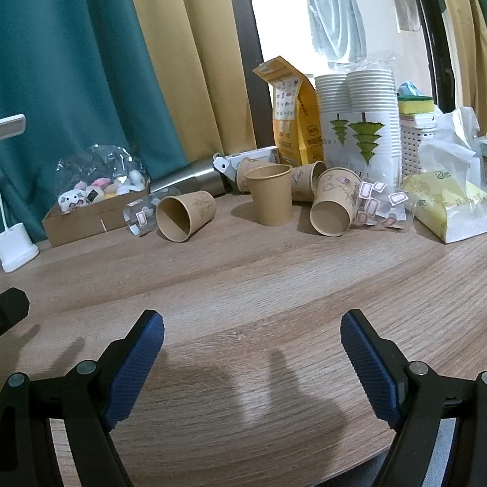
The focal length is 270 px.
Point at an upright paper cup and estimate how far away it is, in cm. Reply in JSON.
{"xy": [269, 194], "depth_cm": 37.3}
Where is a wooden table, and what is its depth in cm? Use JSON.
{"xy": [256, 285], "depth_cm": 28.6}
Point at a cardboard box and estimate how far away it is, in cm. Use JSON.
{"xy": [97, 219], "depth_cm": 50.0}
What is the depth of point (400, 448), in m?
0.041
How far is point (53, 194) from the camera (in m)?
0.532
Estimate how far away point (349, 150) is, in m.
0.375
